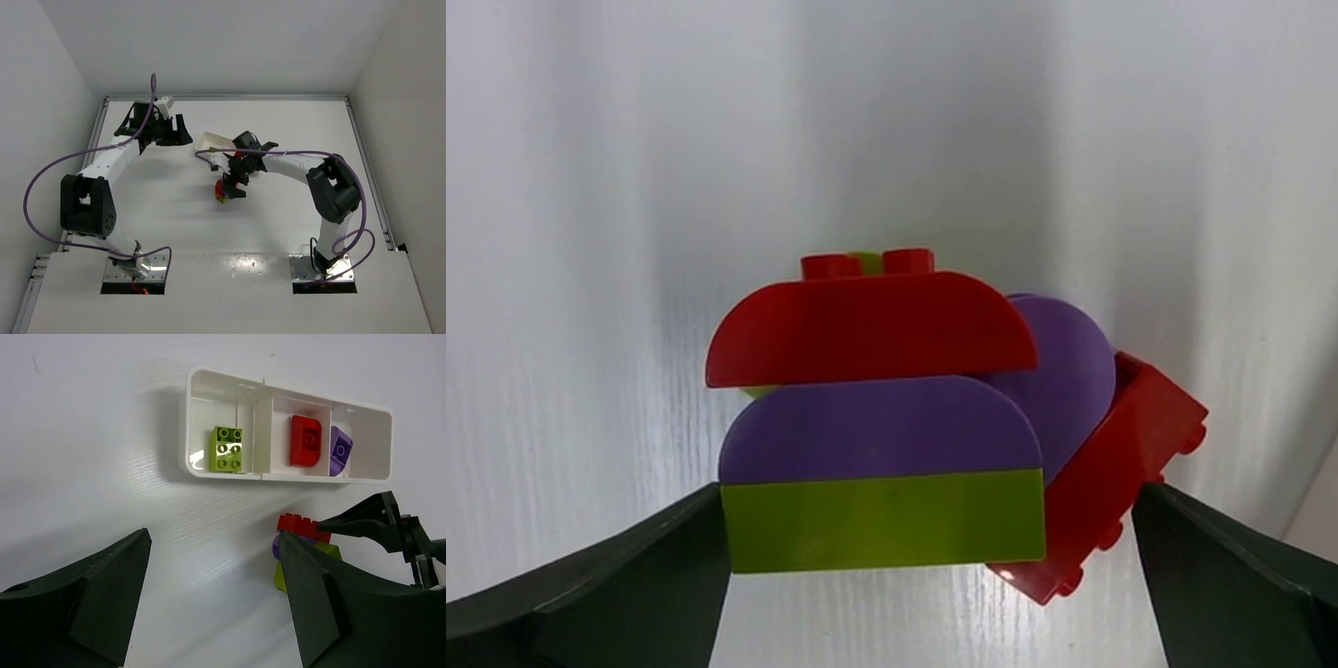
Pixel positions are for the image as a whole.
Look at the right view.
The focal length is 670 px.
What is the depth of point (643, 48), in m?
0.173
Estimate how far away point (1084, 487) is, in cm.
16.0
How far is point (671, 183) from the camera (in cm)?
17.9
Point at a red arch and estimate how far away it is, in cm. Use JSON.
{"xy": [872, 329], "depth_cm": 12.4}
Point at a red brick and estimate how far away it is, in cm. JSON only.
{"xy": [1104, 485], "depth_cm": 15.9}
